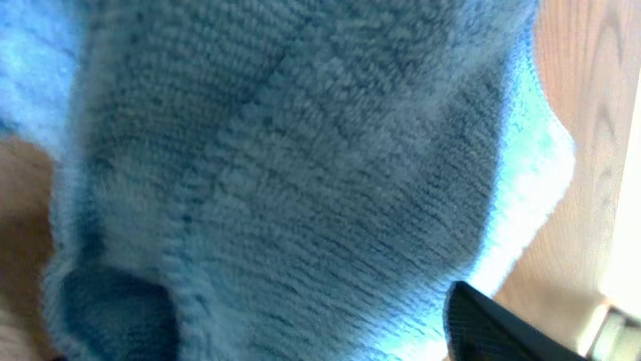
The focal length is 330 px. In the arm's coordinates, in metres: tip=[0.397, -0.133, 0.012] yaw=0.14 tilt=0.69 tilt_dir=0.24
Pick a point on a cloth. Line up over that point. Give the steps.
Cloth: pixel (307, 146)
Spot straight below the gripper: (280, 262)
Offset right in the image ~ 0.001 m
Offset up in the image ~ 0.044 m
Image right, in the arm's axes = (cos(yaw), sin(yaw)) = (cos(0.14), sin(0.14)) = (0.990, 0.140)
Image up, in the arm's axes = (-sin(yaw), cos(yaw)) = (-0.140, 0.990)
Move = offset right * image right + offset up * image up = 0.001 * (0.990, 0.140) + 0.044 * (-0.140, 0.990) = (-0.005, 0.044) m
New position = tip + move = (0.397, -0.133) + (-0.005, 0.044) = (0.392, -0.089) m
Distance to move = sqrt((-0.005)**2 + 0.044**2) = 0.044 m
Already lined up (within 0.02 m)? 0.044 >= 0.02, so no
